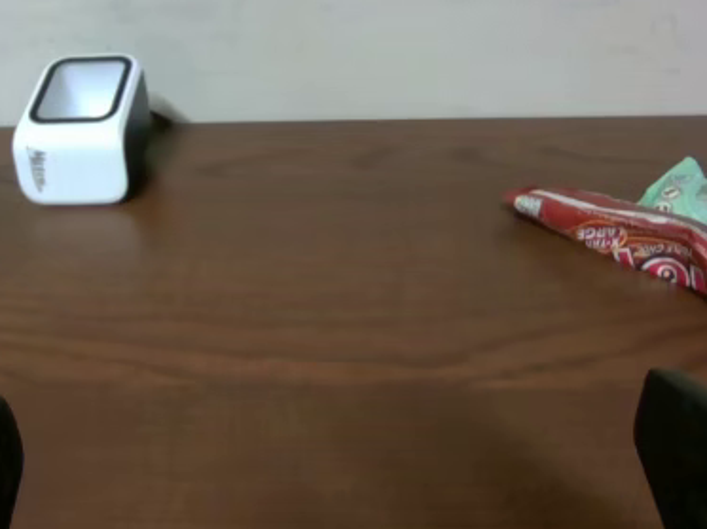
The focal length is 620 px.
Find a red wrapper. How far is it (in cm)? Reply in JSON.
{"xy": [660, 243], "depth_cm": 37.1}
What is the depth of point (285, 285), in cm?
39.3
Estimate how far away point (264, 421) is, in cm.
30.1
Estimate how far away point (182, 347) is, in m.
0.347
